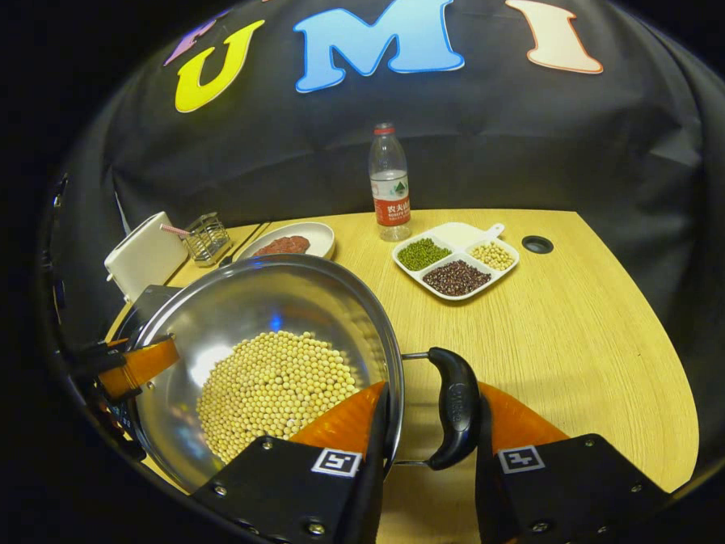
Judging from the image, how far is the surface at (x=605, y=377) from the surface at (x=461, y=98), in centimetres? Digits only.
54.1
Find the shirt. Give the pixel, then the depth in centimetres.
Not in this picture.
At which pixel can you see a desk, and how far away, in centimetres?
(x=567, y=345), 20.1 cm
